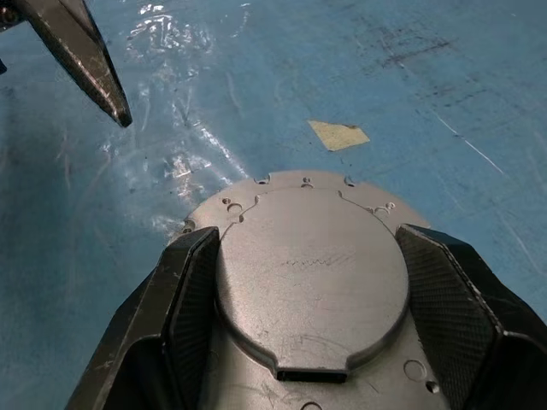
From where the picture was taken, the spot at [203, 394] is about 8 centimetres away.
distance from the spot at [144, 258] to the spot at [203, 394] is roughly 9 centimetres
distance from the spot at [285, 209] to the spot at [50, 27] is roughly 8 centimetres
